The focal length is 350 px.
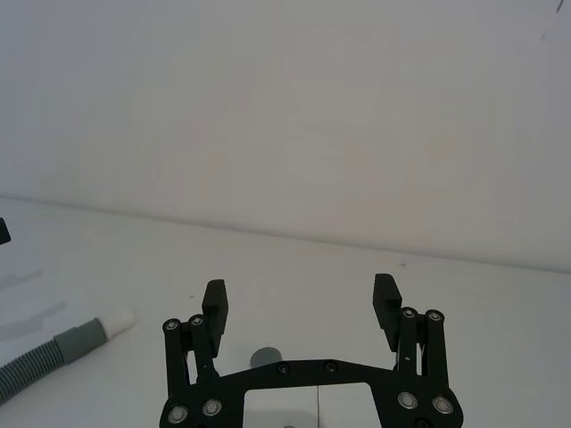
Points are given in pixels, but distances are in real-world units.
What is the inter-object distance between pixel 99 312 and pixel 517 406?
1.271 feet

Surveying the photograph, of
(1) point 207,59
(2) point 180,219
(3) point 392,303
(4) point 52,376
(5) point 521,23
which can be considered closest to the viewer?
(3) point 392,303

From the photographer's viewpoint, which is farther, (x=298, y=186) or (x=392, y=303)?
(x=298, y=186)

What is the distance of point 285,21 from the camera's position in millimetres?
397

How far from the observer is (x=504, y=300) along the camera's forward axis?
1.274ft

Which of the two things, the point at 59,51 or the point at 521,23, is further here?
the point at 59,51

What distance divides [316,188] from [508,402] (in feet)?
1.032

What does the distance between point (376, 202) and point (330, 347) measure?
0.744 ft

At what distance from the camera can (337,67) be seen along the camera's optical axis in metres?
0.409

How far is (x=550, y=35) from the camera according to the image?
0.358 m

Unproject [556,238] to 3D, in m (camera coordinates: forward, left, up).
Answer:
(0.454, -0.352, -0.032)

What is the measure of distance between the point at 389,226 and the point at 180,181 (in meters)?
0.314

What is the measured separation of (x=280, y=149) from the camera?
1.553 feet

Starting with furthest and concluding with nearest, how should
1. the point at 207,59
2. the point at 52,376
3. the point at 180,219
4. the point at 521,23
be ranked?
1. the point at 180,219
2. the point at 207,59
3. the point at 521,23
4. the point at 52,376

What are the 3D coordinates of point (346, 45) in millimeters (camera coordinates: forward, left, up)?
(396, -67, 192)

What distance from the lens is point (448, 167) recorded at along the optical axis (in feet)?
1.445

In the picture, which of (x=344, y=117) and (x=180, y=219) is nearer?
(x=344, y=117)

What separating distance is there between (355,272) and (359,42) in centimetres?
26.4

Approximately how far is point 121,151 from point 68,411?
0.365 metres

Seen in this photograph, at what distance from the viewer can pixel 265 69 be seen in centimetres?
42.7

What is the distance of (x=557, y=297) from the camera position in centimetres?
39.7

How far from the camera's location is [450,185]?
0.451 meters

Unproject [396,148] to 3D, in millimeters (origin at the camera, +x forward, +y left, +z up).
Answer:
(442, -138, 83)
